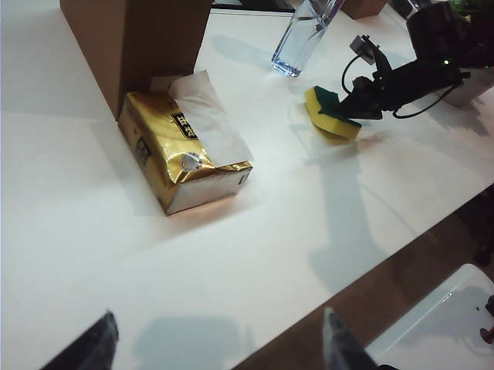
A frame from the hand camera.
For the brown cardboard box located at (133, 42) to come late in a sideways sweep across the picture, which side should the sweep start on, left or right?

right

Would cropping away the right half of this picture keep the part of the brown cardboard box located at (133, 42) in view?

yes

